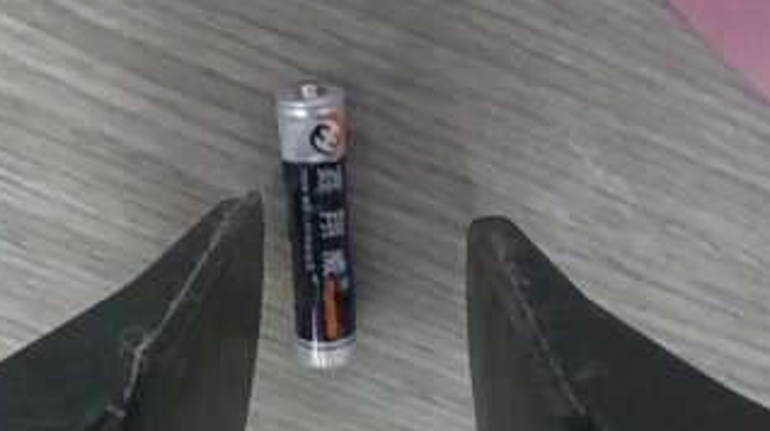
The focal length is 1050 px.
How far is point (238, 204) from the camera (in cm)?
14.4
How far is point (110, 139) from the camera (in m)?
0.16
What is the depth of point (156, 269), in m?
0.11
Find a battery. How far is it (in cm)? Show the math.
Location: (308, 105)
Endpoints: (309, 83), (327, 368)
Apparent size = sqrt((327 - 309)^2 + (368 - 83)^2) = 286 px
True size ≈ 4.4 cm
Depth = focal length * true size / apparent size = 1050 * 4.4 / 286 = 16.2 cm
